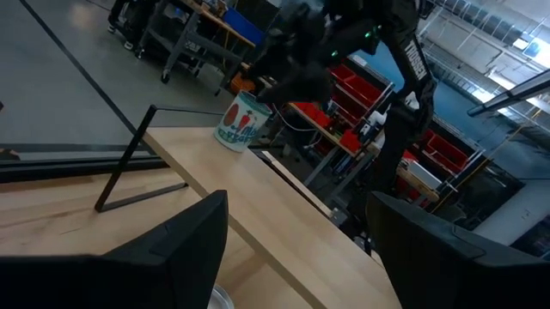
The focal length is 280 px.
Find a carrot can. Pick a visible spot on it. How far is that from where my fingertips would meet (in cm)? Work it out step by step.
Where the fingertips would meet: at (302, 205), depth ≈ 11.0 cm
Carrot can: at (247, 115), depth ≈ 44.1 cm
Ahead = object depth − fingertip depth = 44.1 − 11.0 = 33.1 cm
Right of the fingertips ≈ -5.7 cm
Down from the fingertips ≈ -8.5 cm
Straight-line distance = √(ahead² + right² + down²) = √(33.1² + (-5.7)² + (-8.5)²) = 34.6 cm
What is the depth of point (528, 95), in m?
3.10
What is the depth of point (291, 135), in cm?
350.5
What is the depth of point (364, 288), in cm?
36.1
